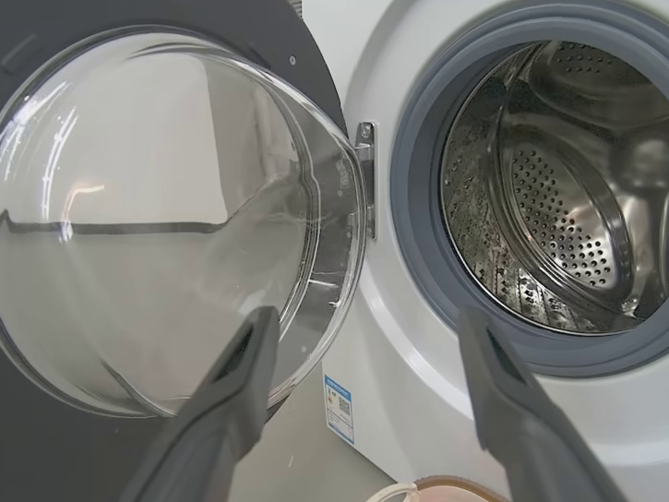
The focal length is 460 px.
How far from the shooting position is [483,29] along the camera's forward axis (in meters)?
0.387

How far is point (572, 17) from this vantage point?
33.2 centimetres

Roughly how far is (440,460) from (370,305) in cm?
21.3

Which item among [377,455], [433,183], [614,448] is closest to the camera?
[614,448]

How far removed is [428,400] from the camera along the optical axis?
1.820 feet

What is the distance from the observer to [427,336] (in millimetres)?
550

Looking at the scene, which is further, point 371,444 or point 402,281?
point 371,444

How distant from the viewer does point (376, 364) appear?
61.6 centimetres

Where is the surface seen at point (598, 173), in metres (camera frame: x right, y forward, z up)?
(0.401, 0.670, 0.119)

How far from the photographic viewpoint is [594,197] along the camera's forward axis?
0.686m

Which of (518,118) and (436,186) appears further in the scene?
(518,118)

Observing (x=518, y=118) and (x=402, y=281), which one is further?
(x=518, y=118)

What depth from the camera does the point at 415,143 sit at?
486 mm

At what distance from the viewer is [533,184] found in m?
0.746

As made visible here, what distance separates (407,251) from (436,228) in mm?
54

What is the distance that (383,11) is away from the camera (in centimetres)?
44.2

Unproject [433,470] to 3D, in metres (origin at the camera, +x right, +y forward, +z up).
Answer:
(0.127, 0.585, -0.286)

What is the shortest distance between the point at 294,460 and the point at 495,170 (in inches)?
23.38

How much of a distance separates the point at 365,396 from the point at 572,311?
36.0cm

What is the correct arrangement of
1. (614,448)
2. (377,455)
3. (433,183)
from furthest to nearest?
1. (377,455)
2. (433,183)
3. (614,448)

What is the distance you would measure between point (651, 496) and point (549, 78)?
1.778 feet

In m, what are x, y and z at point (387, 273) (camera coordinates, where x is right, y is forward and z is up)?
(0.065, 0.573, -0.029)

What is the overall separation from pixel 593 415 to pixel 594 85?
45.3cm
